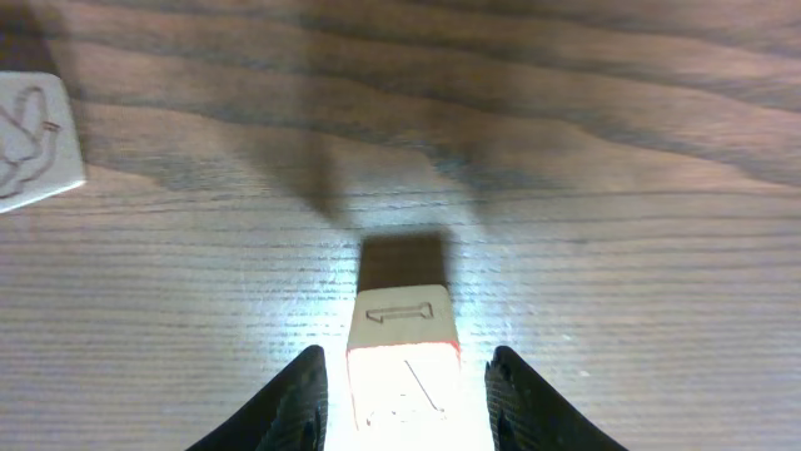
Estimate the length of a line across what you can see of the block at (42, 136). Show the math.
True size ≈ 3.2 cm
Edge pixels: (42, 73), (42, 198)
Size in pixels = 198 - 73 = 125 px
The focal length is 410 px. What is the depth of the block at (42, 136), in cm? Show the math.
Depth = focal length * true size / size in pixels = 410 * 3.2 / 125 = 10.5 cm
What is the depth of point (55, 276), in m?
0.13
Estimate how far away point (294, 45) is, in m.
0.11
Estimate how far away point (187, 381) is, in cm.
14.3
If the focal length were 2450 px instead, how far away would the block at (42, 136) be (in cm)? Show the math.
Depth = focal length * true size / size in pixels = 2450 * 3.2 / 125 = 62.7 cm
